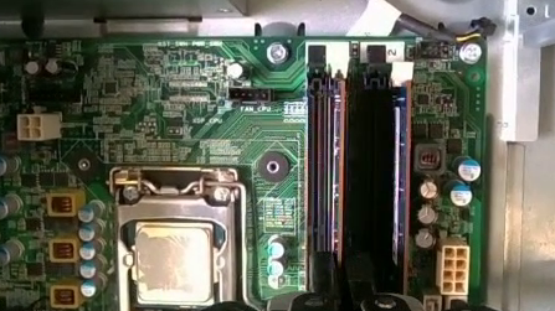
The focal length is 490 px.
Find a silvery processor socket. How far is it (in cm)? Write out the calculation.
Location: (181, 214)
Edge pixels: (116, 250), (244, 248)
Apparent size = √((244 − 116)² + (250 − 248)²) = 128 px
Real size ≈ 5.0 cm
Depth = focal length × real size ÷ apparent size = 490 × 5.0 ÷ 128 = 19.1 cm
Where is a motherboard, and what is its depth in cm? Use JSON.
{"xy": [107, 187], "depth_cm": 19.2}
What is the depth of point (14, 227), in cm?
19.6
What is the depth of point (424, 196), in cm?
17.5
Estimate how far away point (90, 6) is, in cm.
17.5
